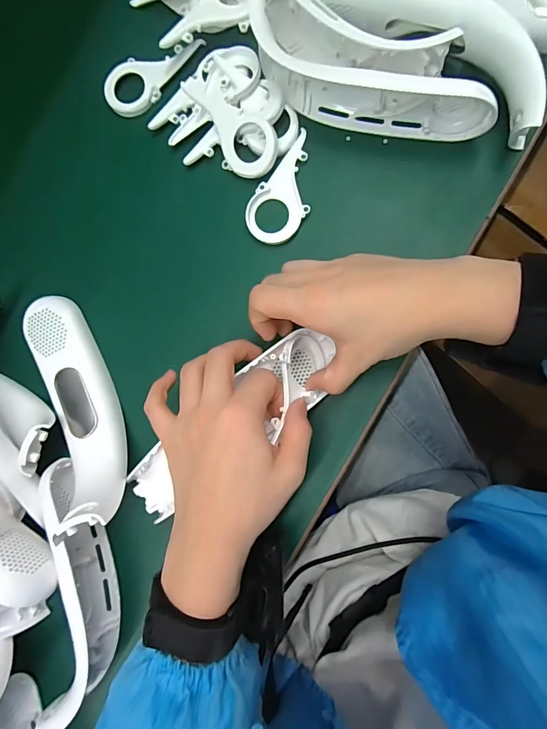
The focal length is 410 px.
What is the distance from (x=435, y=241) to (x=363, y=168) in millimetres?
82

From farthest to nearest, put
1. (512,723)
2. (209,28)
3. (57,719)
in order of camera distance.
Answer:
(209,28)
(57,719)
(512,723)

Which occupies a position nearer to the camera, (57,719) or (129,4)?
(57,719)

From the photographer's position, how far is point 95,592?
330 mm

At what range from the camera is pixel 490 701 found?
189 mm

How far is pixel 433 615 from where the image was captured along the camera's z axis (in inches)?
9.76

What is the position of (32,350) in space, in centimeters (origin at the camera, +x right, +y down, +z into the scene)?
(-20.4, -1.1, 34.3)

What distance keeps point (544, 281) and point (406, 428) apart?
10.90 inches

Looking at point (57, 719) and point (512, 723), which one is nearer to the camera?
point (512, 723)

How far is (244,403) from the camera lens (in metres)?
0.25

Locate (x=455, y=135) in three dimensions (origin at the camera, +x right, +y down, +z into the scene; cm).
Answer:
(13.8, -17.4, 30.8)

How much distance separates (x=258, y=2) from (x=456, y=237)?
22.9 cm

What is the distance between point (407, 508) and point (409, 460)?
0.205 feet

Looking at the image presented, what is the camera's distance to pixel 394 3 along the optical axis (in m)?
0.29

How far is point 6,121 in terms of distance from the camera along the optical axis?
15.87 inches

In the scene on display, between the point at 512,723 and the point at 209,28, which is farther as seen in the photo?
the point at 209,28

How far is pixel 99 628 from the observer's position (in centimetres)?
32.6

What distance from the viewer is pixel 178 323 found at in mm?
345

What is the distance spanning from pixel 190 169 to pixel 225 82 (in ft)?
0.24

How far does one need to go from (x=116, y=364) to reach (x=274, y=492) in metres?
0.19

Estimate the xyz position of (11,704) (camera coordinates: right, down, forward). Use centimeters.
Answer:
(-21.6, 28.0, 33.4)

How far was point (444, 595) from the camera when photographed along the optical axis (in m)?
0.25

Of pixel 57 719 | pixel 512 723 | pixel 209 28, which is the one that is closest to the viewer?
pixel 512 723
